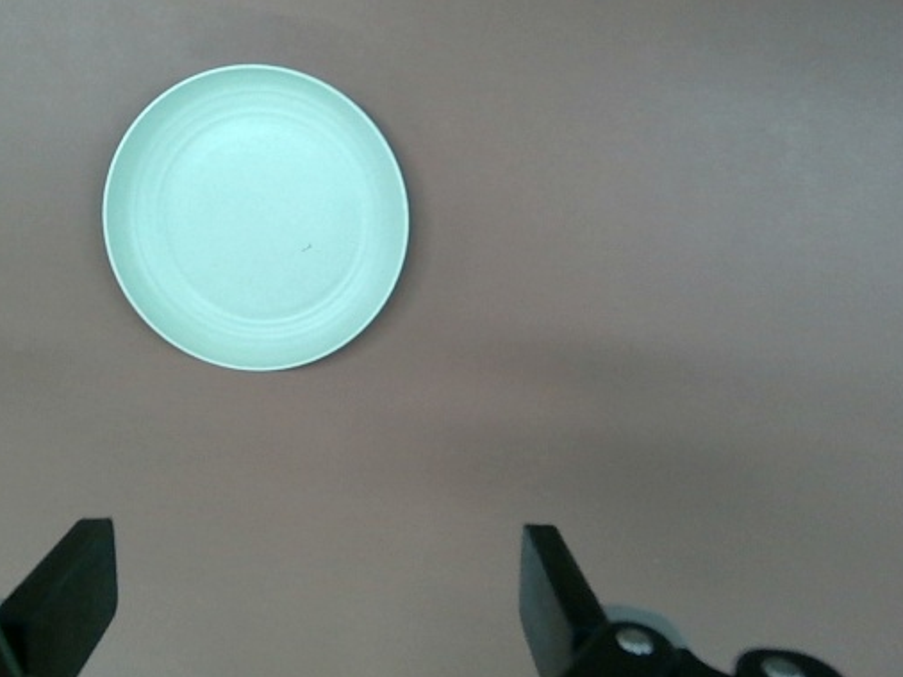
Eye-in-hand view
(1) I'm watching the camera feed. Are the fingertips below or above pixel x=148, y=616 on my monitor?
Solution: Above
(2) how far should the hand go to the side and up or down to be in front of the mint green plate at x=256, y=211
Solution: 0.073 meters left, then 0.074 meters up
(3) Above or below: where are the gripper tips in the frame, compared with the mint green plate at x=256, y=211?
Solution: Below
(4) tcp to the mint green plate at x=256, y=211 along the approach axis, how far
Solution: Roughly 0.378 meters
